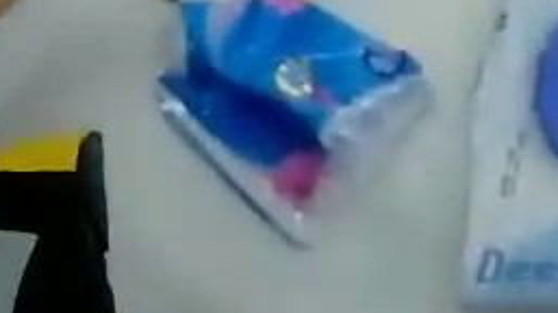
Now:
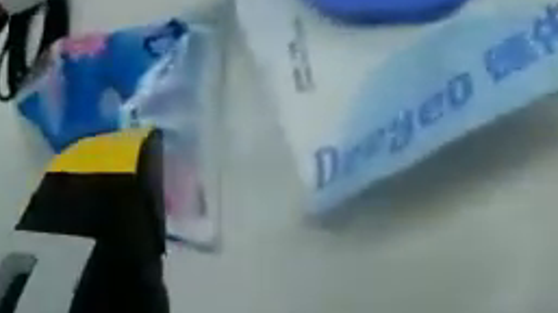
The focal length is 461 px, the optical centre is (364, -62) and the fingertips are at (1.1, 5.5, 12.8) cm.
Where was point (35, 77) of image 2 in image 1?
out of view
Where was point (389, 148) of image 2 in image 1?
out of view
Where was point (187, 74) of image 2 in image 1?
[389, 104]
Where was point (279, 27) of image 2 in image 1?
[506, 130]
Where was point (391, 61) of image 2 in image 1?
out of view
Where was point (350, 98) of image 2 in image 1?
[538, 224]
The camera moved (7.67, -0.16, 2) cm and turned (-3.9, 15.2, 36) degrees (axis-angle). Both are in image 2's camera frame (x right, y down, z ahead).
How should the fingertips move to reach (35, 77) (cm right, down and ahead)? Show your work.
In image 1: out of view, so can't triangulate
Estimated depth ≈ 21.5 cm
Right of the camera ≈ -19.7 cm
Down from the camera ≈ 8.3 cm
Offset = (right, down, depth) − fingertips = (-19.7, 8.3, 21.5) − (1.1, 5.5, 12.8) = (-20.8, 2.8, 8.7) cm
Would the fingertips close on that exact spot? no
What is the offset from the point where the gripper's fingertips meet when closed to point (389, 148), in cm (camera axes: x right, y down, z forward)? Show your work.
In image 1: out of view, so can't triangulate
Estimated depth ≈ 11.3 cm
Right of the camera ≈ 0.6 cm
Down from the camera ≈ 5.6 cm
Offset = (right, down, depth) − fingertips = (0.6, 5.6, 11.3) − (1.1, 5.5, 12.8) = (-0.5, 0.1, -1.5) cm
Would the fingertips close on that exact spot? yes
